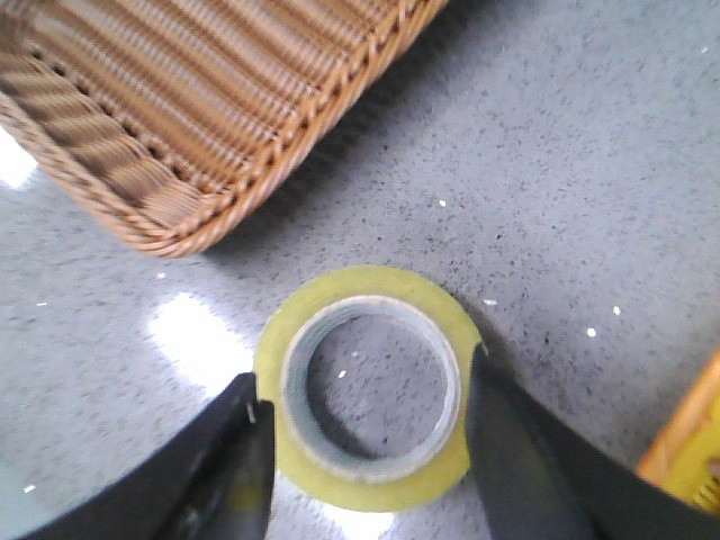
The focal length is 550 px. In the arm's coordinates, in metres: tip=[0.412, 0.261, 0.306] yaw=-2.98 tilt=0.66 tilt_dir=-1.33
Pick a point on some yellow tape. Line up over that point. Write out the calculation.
Yellow tape: at (406, 492)
Spot straight below the gripper: (391, 419)
Error right in the image ≈ 0.006 m
Error up in the image ≈ -0.030 m
Image right, in the arm's axes = (cos(yaw), sin(yaw)) = (cos(-2.98), sin(-2.98)) = (-0.987, -0.161)
Image up, in the arm's axes = (-sin(yaw), cos(yaw)) = (0.161, -0.987)
Move = error right × image right + error up × image up = 0.006 × (-0.987, -0.161) + (-0.030) × (0.161, -0.987) = (-0.011, 0.029) m
New position = tip + move = (0.412, 0.261) + (-0.011, 0.029) = (0.401, 0.290) m
Length of the move = √((-0.011)² + 0.029²) = 0.031 m
Lined up already (within 0.02 m)? 0.031 ≥ 0.02, so no
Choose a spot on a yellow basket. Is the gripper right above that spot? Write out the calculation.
Yellow basket: at (683, 450)
Spot straight below the gripper: (391, 419)
Error right in the image ≈ 0.117 m
Error up in the image ≈ -0.015 m
Image right, in the arm's axes = (cos(yaw), sin(yaw)) = (cos(-2.98), sin(-2.98)) = (-0.987, -0.161)
Image up, in the arm's axes = (-sin(yaw), cos(yaw)) = (0.161, -0.987)
Move = error right × image right + error up × image up = 0.117 × (-0.987, -0.161) + (-0.015) × (0.161, -0.987) = (-0.118, -0.004) m
New position = tip + move = (0.412, 0.261) + (-0.118, -0.004) = (0.294, 0.257) m
Length of the move = √((-0.118)² + (-0.004)²) = 0.118 m
Lined up (within 0.02 m)? 0.118 ≥ 0.02, so no
